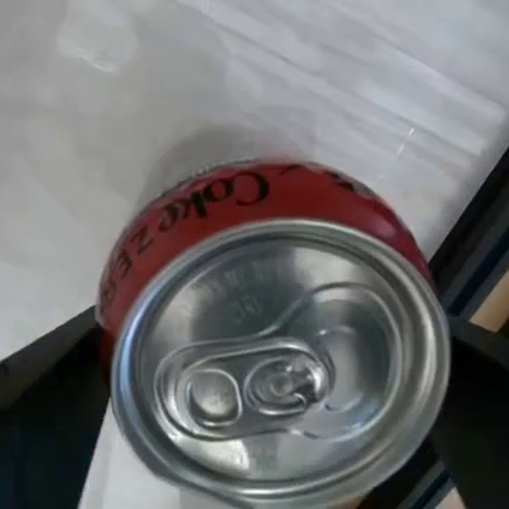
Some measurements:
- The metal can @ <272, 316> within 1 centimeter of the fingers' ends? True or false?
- False
